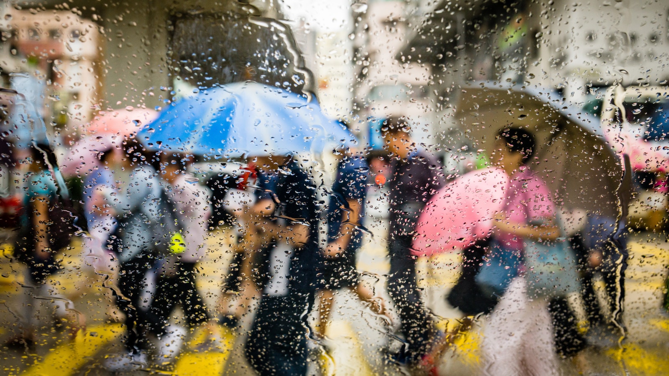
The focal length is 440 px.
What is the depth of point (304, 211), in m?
2.151
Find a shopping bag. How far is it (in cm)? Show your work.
Position in the image: (550, 269)
Endpoints: (542, 241), (558, 296)
Apparent size = sqrt((558 - 542)^2 + (296 - 241)^2) = 57 px
Physical size: about 29.8 cm
Distance = focal length * physical size / apparent size = 440 * 29.8 / 57 = 230.0 cm
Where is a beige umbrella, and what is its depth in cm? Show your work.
Position in the image: (555, 141)
Endpoints: (465, 86), (627, 197)
Apparent size = sqrt((627 - 465)^2 + (197 - 86)^2) = 196 px
Physical size: about 97.7 cm
Distance = focal length * physical size / apparent size = 440 * 97.7 / 196 = 219.3 cm
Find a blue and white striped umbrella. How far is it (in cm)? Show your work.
Position in the image: (244, 124)
Endpoints: (140, 132), (344, 128)
Apparent size = sqrt((344 - 140)^2 + (132 - 128)^2) = 204 px
Physical size: about 96.9 cm
Distance = focal length * physical size / apparent size = 440 * 96.9 / 204 = 209.0 cm
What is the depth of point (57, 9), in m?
1.966
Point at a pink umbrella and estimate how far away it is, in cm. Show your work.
Position in the image: (460, 212)
Endpoints: (414, 254), (505, 172)
Apparent size = sqrt((505 - 414)^2 + (254 - 172)^2) = 122 px
Physical size: about 61.4 cm
Distance = focal length * physical size / apparent size = 440 * 61.4 / 122 = 221.4 cm
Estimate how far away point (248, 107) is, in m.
2.072
